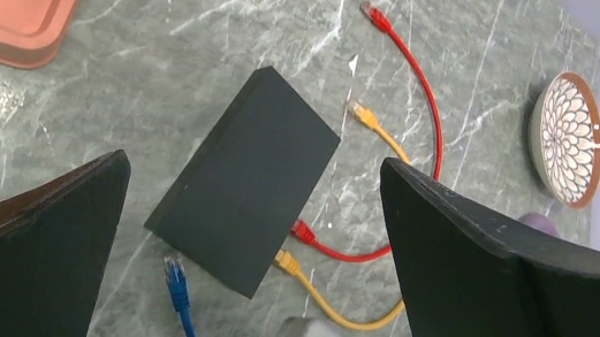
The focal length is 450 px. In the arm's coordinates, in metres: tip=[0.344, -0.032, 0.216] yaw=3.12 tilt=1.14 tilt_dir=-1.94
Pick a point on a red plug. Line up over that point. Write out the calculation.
Red plug: at (378, 17)
Spot straight below the gripper: (93, 167)
Error right in the picture ≈ 0.276 m
Error up in the picture ≈ 0.163 m
Picture right, in the arm's axes = (cos(yaw), sin(yaw)) = (cos(3.12), sin(3.12)) = (-1.000, 0.022)
Picture up, in the arm's axes = (-sin(yaw), cos(yaw)) = (-0.022, -1.000)
Move = error right × picture right + error up × picture up = 0.276 × (-1.000, 0.022) + 0.163 × (-0.022, -1.000) = (-0.280, -0.157) m
Target = tip + move = (0.344, -0.032) + (-0.280, -0.157) = (0.064, -0.189) m
Distance to move = √((-0.280)² + (-0.157)²) = 0.321 m
Lined up already (within 0.02 m)? 0.321 ≥ 0.02, so no
